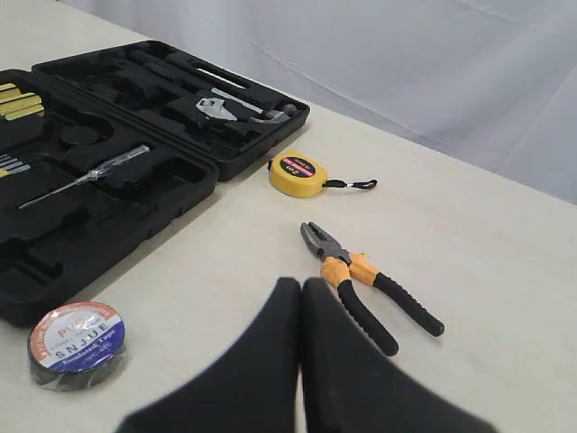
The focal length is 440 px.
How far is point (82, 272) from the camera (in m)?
0.309
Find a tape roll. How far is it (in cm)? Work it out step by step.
Location: (77, 346)
Edges: (76, 303), (76, 389)
Size in the image = 389 − 303 = 86 px
True size ≈ 5.1 cm
Depth = focal length × true size ÷ size in the image = 440 × 5.1 ÷ 86 = 26.1 cm
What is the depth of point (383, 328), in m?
0.334
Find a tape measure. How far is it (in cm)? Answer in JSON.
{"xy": [295, 175], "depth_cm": 46.8}
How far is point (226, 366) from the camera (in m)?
0.073
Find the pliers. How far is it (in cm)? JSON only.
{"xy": [341, 265], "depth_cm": 37.4}
